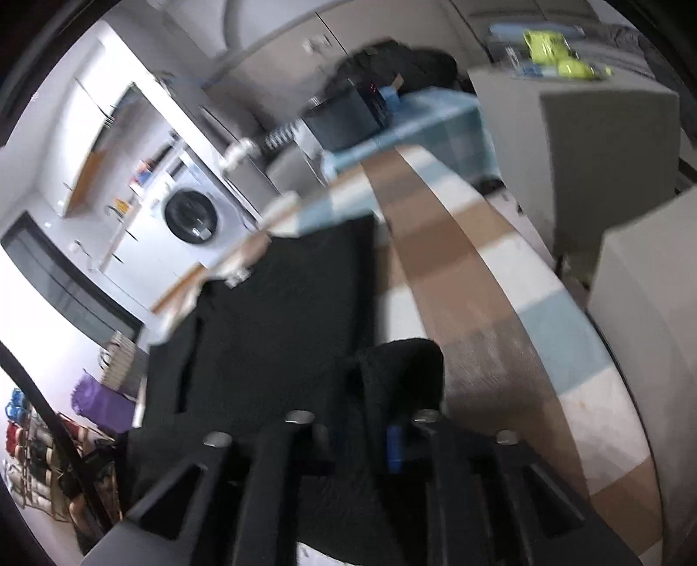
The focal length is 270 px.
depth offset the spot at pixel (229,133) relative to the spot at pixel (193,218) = -0.33 meters
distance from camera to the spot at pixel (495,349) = 0.16 meters
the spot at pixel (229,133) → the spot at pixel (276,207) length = 0.88 meters
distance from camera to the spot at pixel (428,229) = 0.25 meters
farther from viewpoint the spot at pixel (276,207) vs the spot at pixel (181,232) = the spot at pixel (181,232)
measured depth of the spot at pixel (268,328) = 0.26 meters
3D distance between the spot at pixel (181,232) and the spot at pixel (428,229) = 2.38 meters
